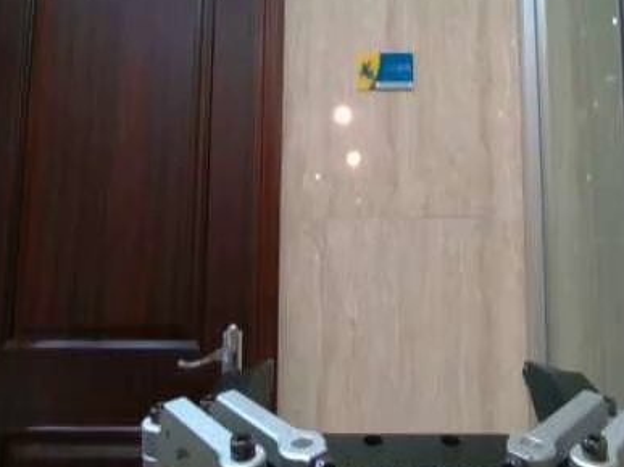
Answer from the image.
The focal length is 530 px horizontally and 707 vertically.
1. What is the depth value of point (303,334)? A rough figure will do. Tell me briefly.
I'd estimate 1051 millimeters.
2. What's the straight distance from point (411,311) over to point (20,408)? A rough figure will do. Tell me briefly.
Looks like 847 millimeters.
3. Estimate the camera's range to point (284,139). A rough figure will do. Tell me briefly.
Depth: 1088 millimeters.
